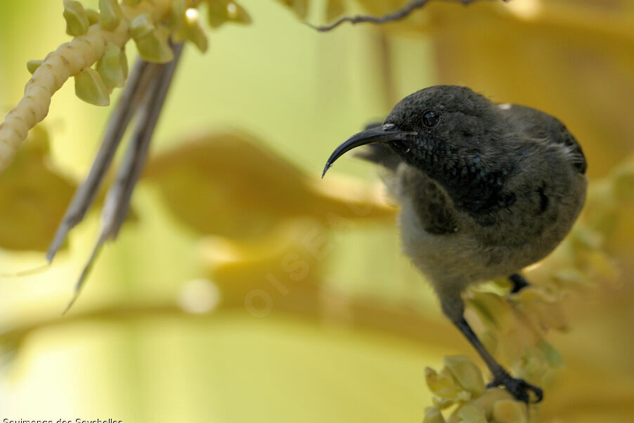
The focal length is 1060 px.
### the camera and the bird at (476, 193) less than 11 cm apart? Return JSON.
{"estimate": false}

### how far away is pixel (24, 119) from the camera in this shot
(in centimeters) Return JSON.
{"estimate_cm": 18.9}

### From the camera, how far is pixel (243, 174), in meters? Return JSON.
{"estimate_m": 0.313}

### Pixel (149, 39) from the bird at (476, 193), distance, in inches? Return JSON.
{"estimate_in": 3.4}

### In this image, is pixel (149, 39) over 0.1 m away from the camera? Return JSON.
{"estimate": true}

